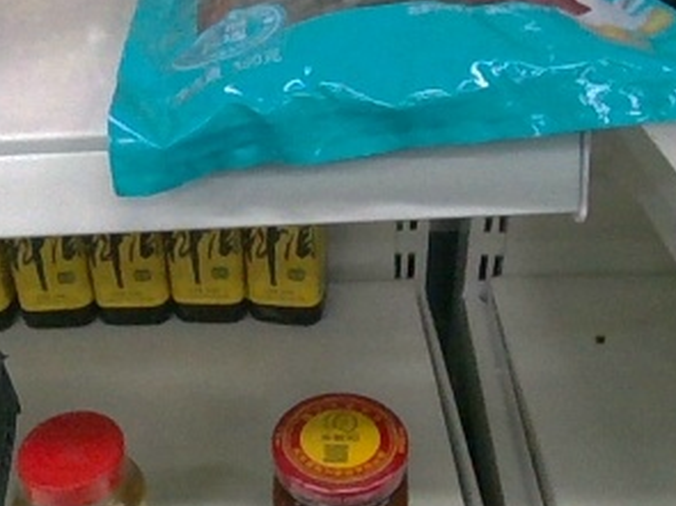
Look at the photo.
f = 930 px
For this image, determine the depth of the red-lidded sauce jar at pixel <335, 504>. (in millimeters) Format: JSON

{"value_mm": 460}

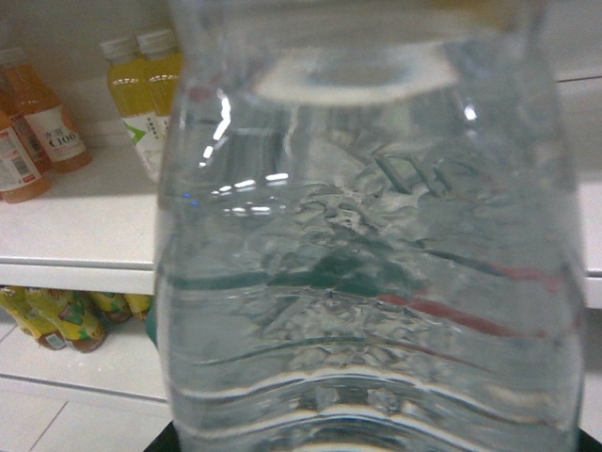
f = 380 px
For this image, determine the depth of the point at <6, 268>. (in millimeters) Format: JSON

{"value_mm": 444}

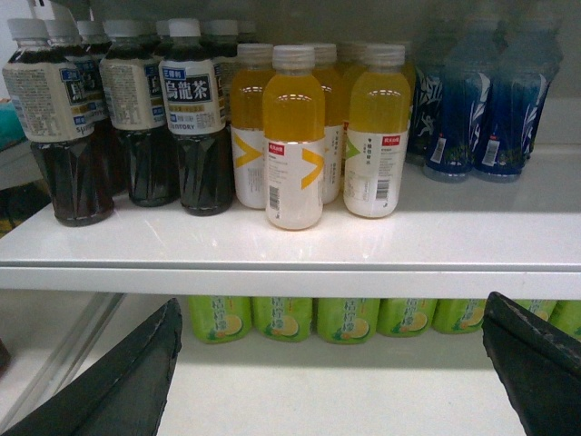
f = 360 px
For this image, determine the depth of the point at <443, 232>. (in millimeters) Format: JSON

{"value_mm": 407}

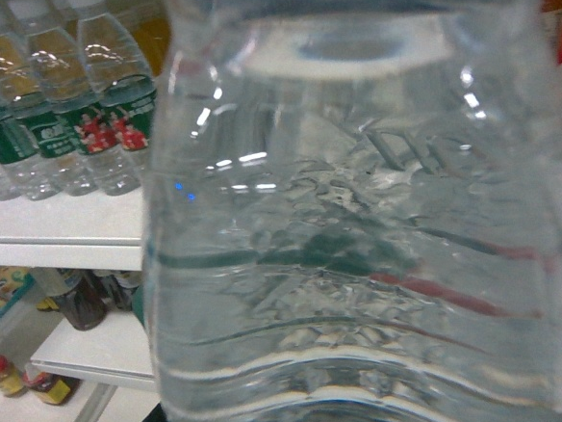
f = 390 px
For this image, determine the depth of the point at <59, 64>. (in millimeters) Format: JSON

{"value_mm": 419}

